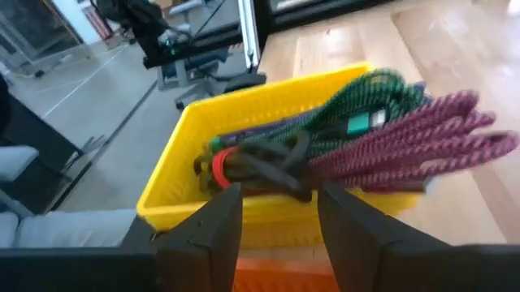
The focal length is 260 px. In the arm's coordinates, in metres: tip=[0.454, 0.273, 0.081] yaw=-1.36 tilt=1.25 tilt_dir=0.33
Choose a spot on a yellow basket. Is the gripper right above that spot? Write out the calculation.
Yellow basket: pixel (280, 219)
Spot straight below the gripper: (321, 278)
Error right in the image ≈ -0.010 m
Error up in the image ≈ 0.009 m
Image right, in the arm's axes = (cos(yaw), sin(yaw)) = (cos(-1.36), sin(-1.36)) = (0.209, -0.978)
Image up, in the arm's axes = (-sin(yaw), cos(yaw)) = (0.978, 0.209)
Move = error right · image right + error up · image up = -0.010 · (0.209, -0.978) + 0.009 · (0.978, 0.209) = (0.007, 0.012) m
Goal = tip + move = (0.454, 0.273) + (0.007, 0.012) = (0.461, 0.285) m
Distance to move = √(0.007² + 0.012²) = 0.014 m
Lined up (within 0.02 m)? 0.014 < 0.02, so yes
